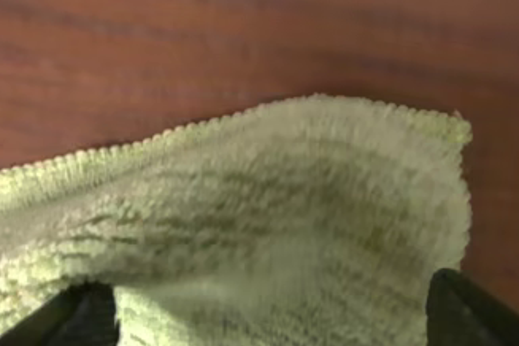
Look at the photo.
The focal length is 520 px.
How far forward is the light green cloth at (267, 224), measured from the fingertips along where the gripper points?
Approx. 2.3 centimeters.
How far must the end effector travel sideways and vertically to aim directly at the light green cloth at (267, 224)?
Right: 0.1 centimeters; up: 0.3 centimeters.
